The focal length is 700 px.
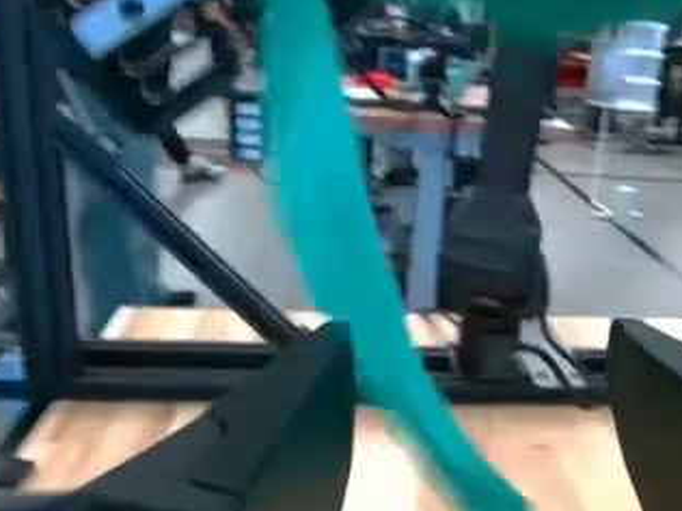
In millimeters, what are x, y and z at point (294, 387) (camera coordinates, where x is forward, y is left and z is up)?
(81, 5, -15)

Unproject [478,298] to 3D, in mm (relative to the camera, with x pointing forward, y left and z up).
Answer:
(580, -116, -36)

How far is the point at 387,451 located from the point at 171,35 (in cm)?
41.1

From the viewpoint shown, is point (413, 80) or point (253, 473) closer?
point (253, 473)

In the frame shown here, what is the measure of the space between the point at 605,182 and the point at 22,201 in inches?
167.49

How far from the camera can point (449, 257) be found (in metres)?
0.568

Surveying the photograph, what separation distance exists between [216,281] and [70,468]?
0.543 feet

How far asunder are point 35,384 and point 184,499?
0.575 meters

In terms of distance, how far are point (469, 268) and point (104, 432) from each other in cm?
30.6

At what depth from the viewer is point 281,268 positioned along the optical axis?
2949 millimetres

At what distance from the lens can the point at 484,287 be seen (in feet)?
1.856

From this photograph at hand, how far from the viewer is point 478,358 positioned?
0.597 meters

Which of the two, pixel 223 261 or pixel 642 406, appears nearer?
pixel 642 406

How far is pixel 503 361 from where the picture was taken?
1.952 ft

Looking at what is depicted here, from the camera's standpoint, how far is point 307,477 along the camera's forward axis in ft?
0.254

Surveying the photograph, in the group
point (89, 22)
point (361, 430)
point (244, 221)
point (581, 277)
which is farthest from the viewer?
point (244, 221)

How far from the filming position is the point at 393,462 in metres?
0.515

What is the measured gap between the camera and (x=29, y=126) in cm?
51.3

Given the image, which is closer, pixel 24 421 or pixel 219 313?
pixel 24 421

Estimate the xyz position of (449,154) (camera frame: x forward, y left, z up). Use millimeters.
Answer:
(2053, -327, 302)

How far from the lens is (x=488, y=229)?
1.808ft

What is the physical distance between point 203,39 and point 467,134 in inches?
73.68

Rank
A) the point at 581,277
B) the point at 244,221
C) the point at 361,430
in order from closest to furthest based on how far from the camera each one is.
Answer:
the point at 361,430, the point at 581,277, the point at 244,221
